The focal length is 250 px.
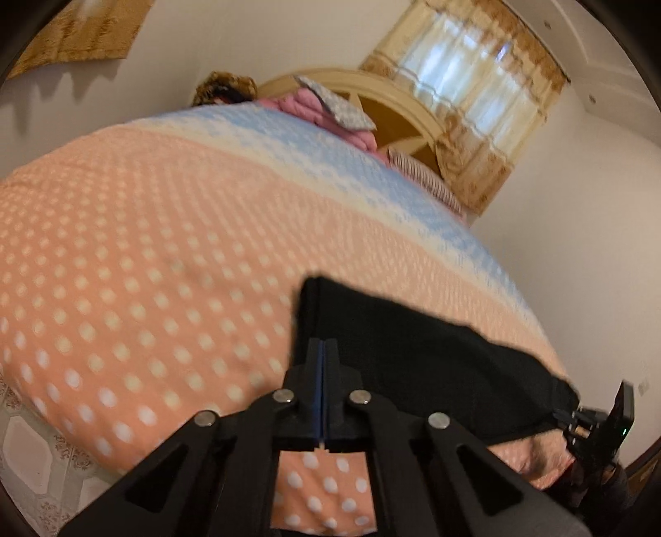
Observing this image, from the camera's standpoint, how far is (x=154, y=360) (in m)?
0.113

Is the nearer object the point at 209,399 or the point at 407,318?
the point at 209,399

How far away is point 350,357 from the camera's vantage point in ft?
0.549

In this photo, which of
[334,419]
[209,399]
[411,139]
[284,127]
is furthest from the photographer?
[411,139]

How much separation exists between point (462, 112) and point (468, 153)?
338 mm

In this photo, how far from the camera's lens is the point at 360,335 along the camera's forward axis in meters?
0.183

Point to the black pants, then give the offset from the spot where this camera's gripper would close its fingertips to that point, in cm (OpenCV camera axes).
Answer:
(413,351), offset (7.7, 2.6, 6.9)

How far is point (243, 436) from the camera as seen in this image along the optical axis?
55mm

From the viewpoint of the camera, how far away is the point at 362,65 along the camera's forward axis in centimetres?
124.8

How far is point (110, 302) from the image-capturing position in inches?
4.46

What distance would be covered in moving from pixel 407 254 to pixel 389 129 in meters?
1.536

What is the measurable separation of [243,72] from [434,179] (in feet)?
5.152

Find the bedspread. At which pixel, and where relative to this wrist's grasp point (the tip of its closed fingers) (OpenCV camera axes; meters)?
[124,248], offset (-0.145, -0.058, 0.011)

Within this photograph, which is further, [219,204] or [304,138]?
[304,138]

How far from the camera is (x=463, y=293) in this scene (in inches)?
17.77

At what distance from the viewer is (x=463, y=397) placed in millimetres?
195

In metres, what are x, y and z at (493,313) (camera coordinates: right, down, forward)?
(0.383, 0.074, 0.471)

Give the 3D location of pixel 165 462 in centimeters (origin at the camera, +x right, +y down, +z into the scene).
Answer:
(-4.1, 4.7, 4.3)

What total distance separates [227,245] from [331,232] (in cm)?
15.9
